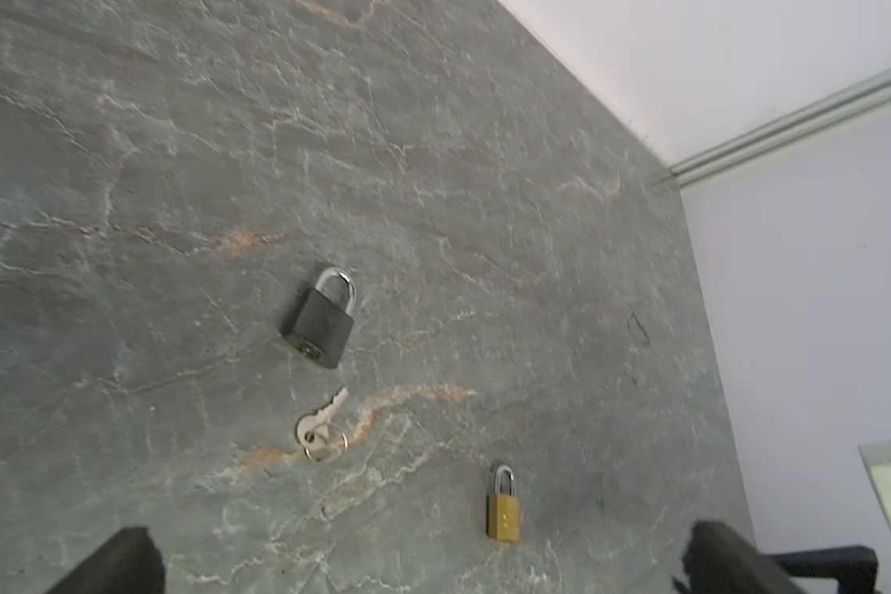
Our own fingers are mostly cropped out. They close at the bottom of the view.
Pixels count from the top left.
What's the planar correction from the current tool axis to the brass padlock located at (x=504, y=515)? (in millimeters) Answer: 62 millimeters to the right, then 199 millimeters down
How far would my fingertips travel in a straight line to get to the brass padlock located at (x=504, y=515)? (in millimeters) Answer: 269 millimeters
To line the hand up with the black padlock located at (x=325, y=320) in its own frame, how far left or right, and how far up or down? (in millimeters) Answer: 43 millimeters to the left, then 69 millimeters down
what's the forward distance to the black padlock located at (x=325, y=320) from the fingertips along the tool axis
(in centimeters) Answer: 17.9 centimeters
